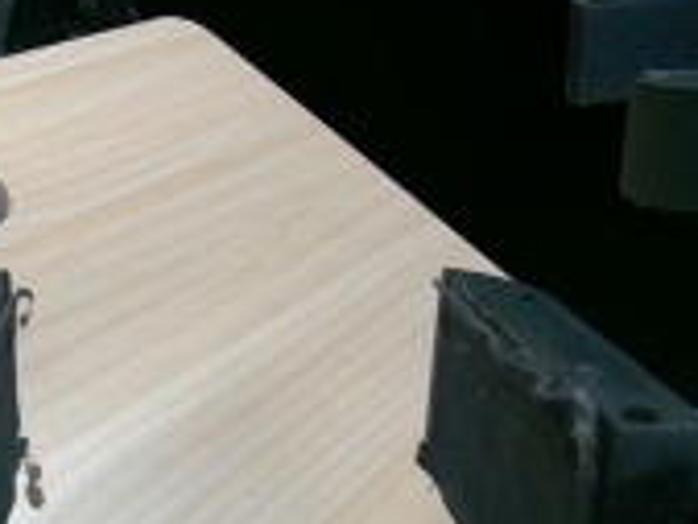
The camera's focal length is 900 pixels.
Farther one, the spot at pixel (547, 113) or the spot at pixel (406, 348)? spot at pixel (547, 113)
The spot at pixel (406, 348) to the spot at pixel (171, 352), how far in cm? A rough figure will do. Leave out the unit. 13
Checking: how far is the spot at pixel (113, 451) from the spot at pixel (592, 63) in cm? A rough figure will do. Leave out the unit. 23
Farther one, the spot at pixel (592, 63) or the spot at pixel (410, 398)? spot at pixel (410, 398)
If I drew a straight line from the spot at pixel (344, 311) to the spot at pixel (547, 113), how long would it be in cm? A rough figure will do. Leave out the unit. 73
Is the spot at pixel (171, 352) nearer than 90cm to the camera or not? Yes
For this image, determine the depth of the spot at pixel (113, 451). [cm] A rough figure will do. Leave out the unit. 35
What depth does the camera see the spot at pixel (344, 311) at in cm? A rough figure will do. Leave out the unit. 47
